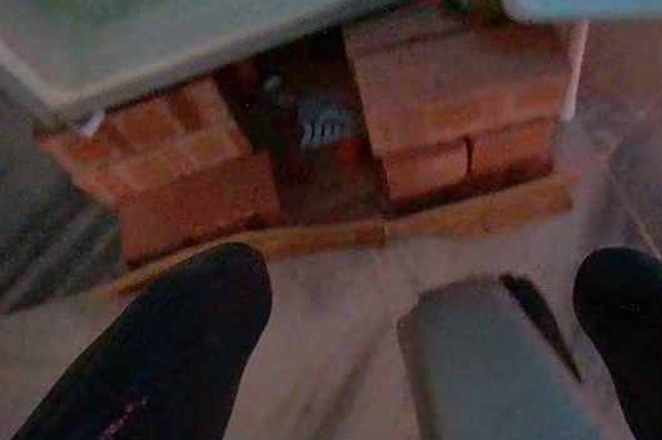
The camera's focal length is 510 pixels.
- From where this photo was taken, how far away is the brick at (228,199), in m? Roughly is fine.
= 0.61
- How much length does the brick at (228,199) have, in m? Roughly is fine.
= 0.19
